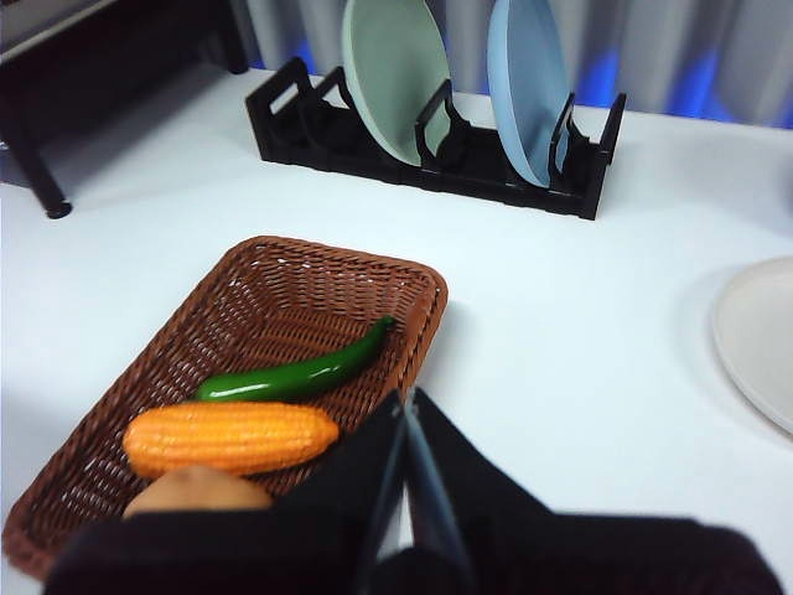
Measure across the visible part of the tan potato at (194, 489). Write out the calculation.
Real size ≈ 6.8 cm
Opposite edges: (139, 493), (257, 485)
Size in the image = √((257 - 139)² + (493 - 485)²) = 118 px
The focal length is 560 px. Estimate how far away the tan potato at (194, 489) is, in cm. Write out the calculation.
Depth = focal length × real size / size in the image = 560 × 6.8 / 118 = 32.3 cm
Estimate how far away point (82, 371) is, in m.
0.481
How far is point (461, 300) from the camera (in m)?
0.511
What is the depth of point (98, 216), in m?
0.638
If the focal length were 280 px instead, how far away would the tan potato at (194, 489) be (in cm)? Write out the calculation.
Depth = focal length × real size / size in the image = 280 × 6.8 / 118 = 16.1 cm
